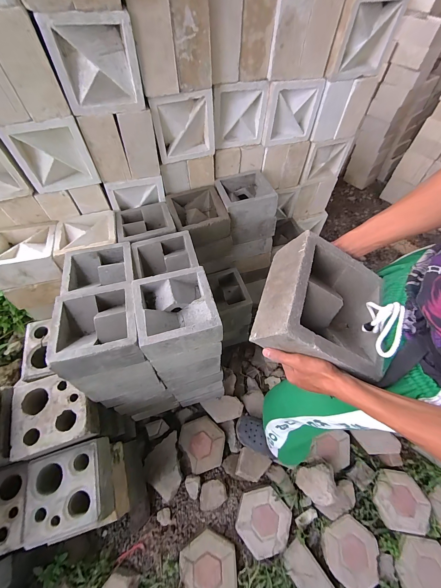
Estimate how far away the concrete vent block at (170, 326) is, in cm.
67.3
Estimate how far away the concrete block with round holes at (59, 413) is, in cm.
74.4
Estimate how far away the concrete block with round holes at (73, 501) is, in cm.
71.9
